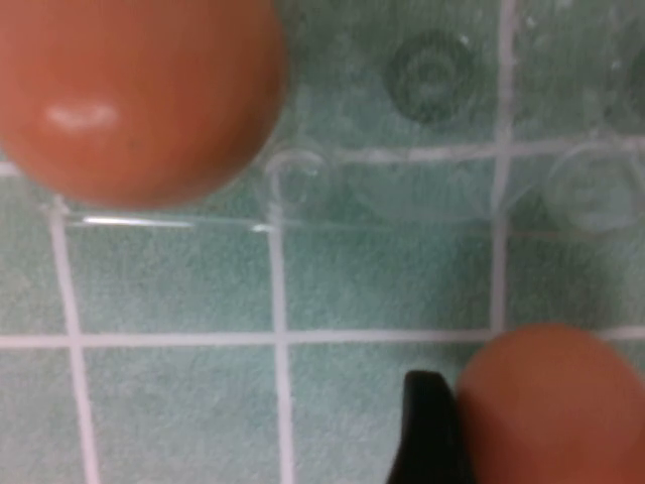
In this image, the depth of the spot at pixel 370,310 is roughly 5.6 inches.
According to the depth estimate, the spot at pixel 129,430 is 6.0 inches from the camera.
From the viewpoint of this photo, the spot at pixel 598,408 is 4.0 inches away.
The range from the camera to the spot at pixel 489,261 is 5.4 inches.
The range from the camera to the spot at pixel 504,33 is 5.0 inches.
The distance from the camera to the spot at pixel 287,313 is 5.6 inches.
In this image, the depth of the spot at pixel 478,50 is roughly 5.0 inches.
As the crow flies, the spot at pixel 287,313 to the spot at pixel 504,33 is 3.0 inches.
